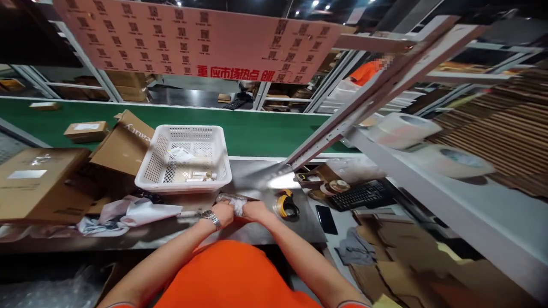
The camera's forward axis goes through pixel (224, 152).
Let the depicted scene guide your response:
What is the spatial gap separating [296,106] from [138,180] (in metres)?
1.865

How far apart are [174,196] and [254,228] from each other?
51.0 centimetres

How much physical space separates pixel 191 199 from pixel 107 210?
468mm

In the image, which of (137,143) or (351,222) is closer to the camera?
(137,143)

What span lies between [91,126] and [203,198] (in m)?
1.058

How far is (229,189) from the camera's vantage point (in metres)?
0.755

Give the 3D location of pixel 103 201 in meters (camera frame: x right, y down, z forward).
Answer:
(-0.466, 0.248, 0.518)

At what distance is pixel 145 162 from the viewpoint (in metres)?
0.496

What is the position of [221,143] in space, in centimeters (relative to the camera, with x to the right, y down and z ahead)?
(-1.3, -5.8, 60.9)

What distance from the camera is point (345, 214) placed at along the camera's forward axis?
789 millimetres

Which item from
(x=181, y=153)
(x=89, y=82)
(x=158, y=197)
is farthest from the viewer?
(x=89, y=82)

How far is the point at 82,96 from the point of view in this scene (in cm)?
146.9

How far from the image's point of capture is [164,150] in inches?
25.73

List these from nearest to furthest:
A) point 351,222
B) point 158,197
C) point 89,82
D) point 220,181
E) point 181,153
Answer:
point 220,181, point 158,197, point 181,153, point 351,222, point 89,82

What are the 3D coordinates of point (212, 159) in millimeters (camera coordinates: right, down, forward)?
(-58, 42, 669)

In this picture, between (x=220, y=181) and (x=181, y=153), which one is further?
(x=181, y=153)

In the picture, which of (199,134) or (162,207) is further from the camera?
(199,134)

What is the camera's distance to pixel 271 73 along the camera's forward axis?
38.4cm

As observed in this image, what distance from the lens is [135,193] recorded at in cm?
50.8

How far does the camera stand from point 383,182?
3.350ft

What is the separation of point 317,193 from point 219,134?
2.526ft

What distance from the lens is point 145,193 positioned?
0.529 m

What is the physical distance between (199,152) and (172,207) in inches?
13.47
